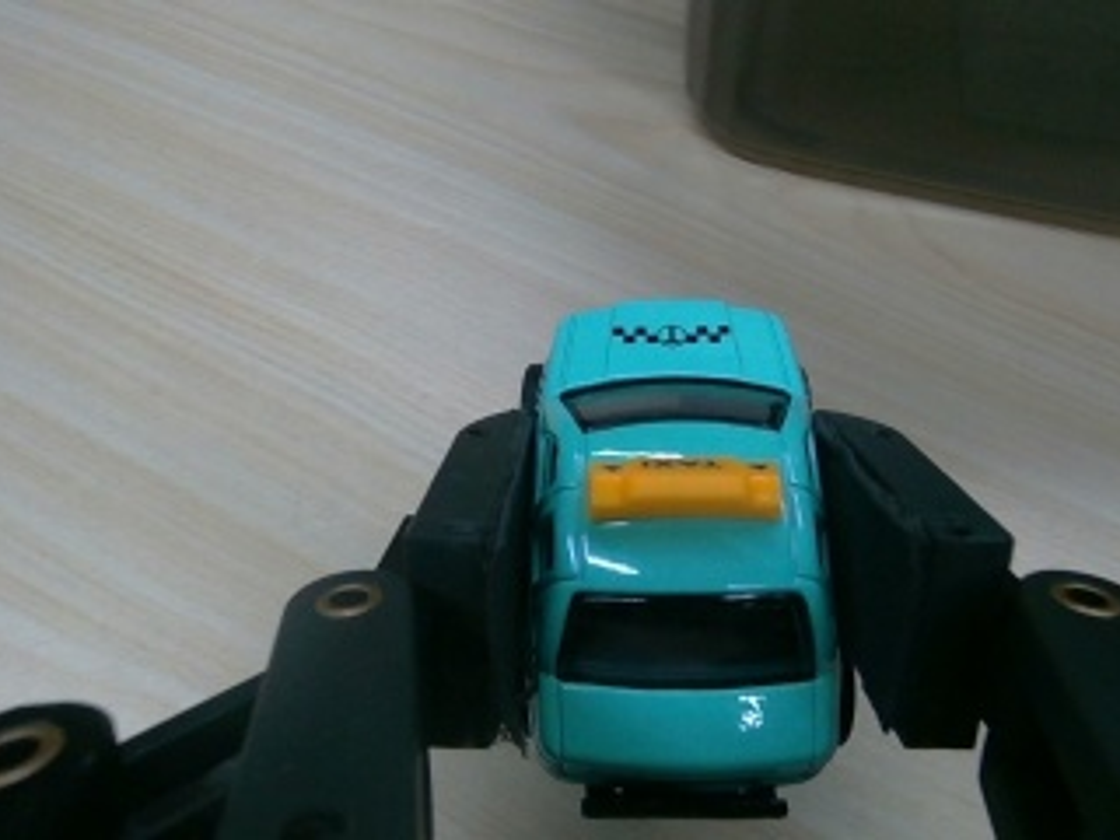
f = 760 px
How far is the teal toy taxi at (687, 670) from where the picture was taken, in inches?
The range from the camera to the teal toy taxi at (687, 670) is 3.0in.
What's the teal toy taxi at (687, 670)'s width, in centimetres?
The width of the teal toy taxi at (687, 670) is 3.0cm.
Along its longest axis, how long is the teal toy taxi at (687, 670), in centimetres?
The span of the teal toy taxi at (687, 670) along its longest direction is 5.7cm.
